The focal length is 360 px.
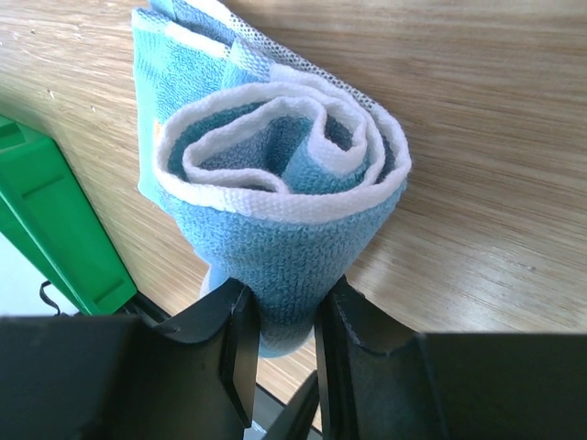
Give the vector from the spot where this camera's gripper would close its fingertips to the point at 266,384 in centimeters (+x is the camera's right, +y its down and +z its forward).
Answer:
(-2.4, 13.8, 18.9)

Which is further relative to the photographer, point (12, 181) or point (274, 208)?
point (12, 181)

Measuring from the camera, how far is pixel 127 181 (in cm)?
27.3

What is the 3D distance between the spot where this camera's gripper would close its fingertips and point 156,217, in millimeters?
167

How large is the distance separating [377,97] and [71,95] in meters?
0.238

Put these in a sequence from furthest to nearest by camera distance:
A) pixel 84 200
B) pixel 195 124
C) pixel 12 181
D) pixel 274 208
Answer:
1. pixel 84 200
2. pixel 12 181
3. pixel 195 124
4. pixel 274 208

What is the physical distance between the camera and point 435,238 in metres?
0.122

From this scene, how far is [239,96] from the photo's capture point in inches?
3.96

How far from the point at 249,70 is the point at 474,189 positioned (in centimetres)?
7.7

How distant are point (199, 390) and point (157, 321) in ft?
1.473

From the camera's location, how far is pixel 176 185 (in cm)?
8.3

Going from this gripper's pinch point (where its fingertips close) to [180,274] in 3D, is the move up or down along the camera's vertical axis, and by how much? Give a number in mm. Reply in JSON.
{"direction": "down", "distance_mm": 31}

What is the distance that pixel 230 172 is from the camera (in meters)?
0.086

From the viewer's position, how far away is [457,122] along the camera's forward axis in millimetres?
96

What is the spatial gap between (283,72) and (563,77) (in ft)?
0.231

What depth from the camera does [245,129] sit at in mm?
99

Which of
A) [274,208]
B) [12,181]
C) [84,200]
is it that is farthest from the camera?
[84,200]

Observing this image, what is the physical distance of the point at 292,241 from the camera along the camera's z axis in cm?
8.2

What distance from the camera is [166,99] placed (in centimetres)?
15.3

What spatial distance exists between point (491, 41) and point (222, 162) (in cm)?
7.2

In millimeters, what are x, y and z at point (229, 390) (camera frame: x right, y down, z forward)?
(-12, 32, 66)

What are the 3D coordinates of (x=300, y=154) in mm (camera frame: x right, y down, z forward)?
(1, -17, 93)

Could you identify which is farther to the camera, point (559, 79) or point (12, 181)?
point (12, 181)

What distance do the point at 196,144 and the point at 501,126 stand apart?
7.7cm

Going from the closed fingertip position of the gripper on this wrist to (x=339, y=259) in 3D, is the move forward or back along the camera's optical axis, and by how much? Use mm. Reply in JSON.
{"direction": "back", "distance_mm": 57}

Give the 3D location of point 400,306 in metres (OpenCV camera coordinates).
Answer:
(0.045, 0.037, 0.153)

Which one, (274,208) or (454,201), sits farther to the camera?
(454,201)
